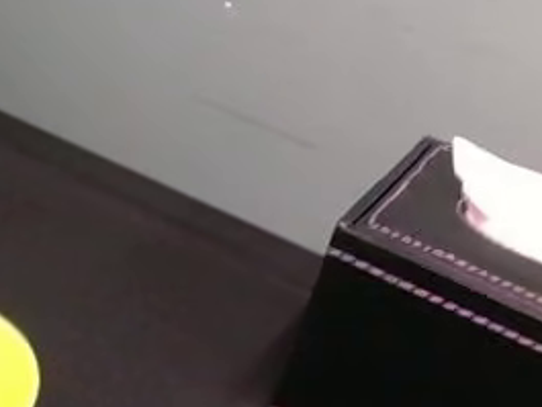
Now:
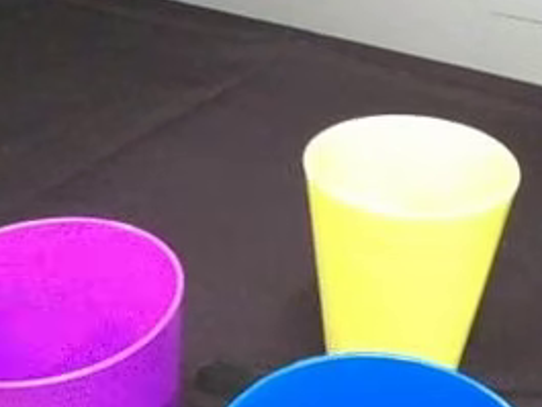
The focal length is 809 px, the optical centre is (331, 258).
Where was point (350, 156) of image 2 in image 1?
out of view
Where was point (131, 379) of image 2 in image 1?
out of view
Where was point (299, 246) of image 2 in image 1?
out of view
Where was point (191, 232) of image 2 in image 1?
out of view
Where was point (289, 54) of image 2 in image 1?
out of view
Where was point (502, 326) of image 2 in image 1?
out of view
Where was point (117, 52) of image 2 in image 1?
out of view
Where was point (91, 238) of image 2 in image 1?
out of view
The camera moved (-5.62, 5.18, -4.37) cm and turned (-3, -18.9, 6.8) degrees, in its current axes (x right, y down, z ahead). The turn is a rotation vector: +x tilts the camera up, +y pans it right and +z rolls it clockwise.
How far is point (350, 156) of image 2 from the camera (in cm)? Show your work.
Same point in image 1: out of view, so can't triangulate
Estimated depth ≈ 26.0 cm
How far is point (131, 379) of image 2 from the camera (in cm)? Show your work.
Same point in image 1: out of view, so can't triangulate
Estimated depth ≈ 17.0 cm
